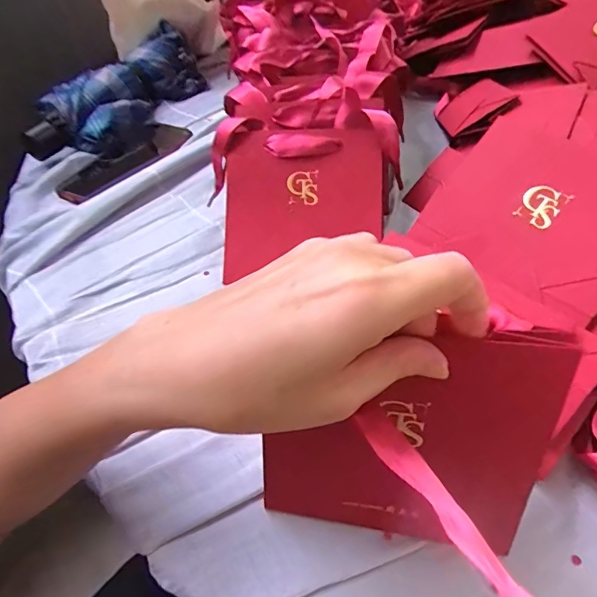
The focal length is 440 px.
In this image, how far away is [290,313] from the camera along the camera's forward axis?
0.143 m

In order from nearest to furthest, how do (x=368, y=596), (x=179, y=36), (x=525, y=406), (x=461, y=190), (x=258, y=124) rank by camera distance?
(x=525, y=406) < (x=368, y=596) < (x=461, y=190) < (x=258, y=124) < (x=179, y=36)

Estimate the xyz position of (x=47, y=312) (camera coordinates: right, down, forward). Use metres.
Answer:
(-0.215, 0.012, 0.379)

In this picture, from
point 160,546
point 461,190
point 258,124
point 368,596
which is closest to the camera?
point 368,596

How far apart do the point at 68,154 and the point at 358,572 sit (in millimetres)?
534

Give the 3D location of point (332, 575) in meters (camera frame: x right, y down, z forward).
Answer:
(0.019, 0.154, 0.245)

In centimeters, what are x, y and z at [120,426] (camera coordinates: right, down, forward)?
(-6.5, 4.7, 16.0)

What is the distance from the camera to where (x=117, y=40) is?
629 millimetres

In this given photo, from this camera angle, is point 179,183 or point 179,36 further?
point 179,36

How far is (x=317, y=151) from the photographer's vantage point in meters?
0.396

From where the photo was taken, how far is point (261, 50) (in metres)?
0.450

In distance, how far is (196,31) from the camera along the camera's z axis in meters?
0.681

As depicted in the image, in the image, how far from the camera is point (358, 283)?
0.139 m

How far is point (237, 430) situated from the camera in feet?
0.501

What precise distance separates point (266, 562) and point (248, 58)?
442 millimetres

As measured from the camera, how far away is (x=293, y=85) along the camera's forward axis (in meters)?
0.431

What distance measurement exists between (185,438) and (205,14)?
2.034ft

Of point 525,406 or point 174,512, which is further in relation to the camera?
point 174,512

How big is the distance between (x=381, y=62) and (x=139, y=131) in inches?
12.85

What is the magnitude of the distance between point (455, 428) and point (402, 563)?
3.73 inches

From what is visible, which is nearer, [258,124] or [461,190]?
[461,190]

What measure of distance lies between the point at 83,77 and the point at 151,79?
90 millimetres

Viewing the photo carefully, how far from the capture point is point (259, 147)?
1.336 feet
